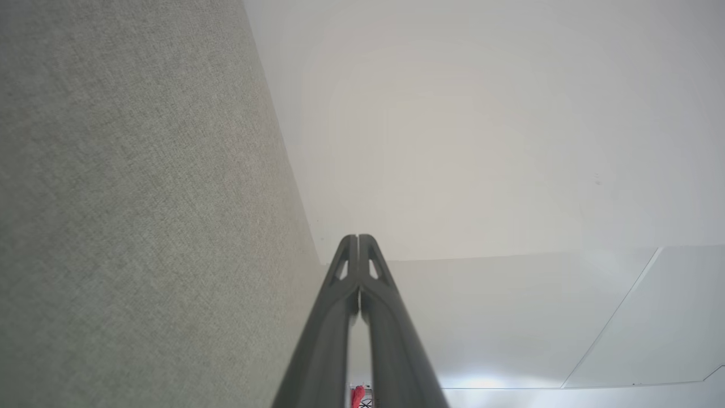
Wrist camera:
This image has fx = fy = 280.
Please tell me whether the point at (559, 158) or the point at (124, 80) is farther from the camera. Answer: the point at (559, 158)
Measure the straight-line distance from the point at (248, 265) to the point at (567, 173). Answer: roughly 59.4 centimetres
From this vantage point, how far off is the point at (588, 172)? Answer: roughly 52.6 centimetres
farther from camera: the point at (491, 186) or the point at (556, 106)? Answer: the point at (491, 186)
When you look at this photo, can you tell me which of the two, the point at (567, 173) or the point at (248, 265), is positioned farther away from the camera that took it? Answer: the point at (567, 173)
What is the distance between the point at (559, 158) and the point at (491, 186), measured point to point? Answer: roughly 13.1 centimetres
